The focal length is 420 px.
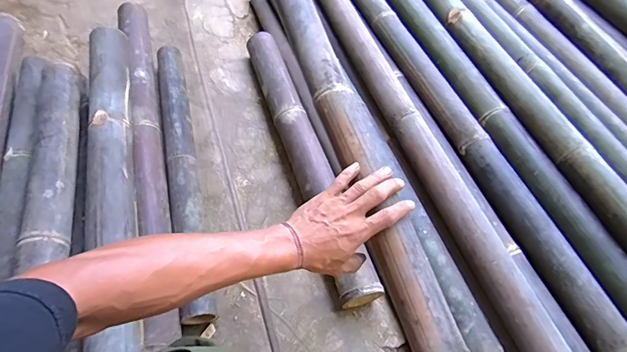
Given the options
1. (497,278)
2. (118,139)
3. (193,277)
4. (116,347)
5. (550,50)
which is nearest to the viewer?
(193,277)

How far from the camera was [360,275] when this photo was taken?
2.387 ft

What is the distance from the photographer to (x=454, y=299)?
0.679 metres

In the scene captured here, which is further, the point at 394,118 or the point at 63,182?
the point at 394,118

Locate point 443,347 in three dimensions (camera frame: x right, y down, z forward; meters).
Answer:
(0.140, 0.184, 0.450)

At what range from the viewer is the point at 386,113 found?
0.879 m

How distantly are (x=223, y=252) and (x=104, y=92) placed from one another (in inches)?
22.39

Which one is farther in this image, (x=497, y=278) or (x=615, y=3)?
(x=615, y=3)

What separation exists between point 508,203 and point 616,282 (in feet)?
0.668

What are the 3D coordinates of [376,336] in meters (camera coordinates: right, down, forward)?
(0.111, 0.282, 0.738)

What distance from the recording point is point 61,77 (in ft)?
2.802

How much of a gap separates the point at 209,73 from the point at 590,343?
96.8 centimetres

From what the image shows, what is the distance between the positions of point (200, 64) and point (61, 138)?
16.44 inches

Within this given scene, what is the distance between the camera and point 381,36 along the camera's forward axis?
1024 millimetres

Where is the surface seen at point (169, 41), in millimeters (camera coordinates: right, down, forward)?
(-386, -361, 1123)

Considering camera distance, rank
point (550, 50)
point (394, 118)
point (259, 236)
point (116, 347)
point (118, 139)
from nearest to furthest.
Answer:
point (259, 236) → point (116, 347) → point (118, 139) → point (394, 118) → point (550, 50)

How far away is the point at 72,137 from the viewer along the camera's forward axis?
0.792 metres

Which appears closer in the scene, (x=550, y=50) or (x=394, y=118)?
(x=394, y=118)

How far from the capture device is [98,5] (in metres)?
1.188

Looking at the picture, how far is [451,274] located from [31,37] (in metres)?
1.162

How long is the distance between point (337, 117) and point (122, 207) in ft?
1.311

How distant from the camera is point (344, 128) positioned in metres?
0.573

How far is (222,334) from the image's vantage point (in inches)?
28.20
